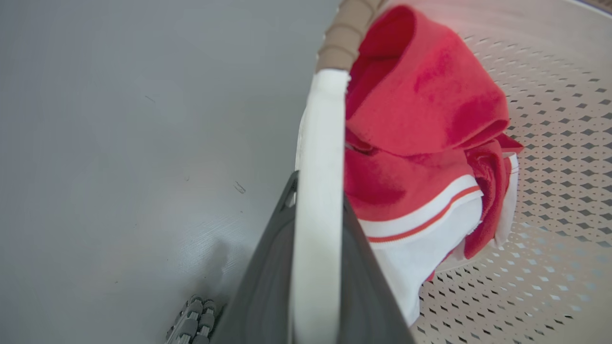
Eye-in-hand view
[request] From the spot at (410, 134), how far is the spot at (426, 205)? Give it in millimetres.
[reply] 40
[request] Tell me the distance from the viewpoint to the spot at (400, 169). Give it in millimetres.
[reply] 126
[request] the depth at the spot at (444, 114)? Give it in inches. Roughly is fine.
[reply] 5
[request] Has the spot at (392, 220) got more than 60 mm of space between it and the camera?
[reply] Yes
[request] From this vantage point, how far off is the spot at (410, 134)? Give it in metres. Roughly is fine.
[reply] 0.13
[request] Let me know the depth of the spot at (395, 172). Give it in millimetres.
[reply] 125
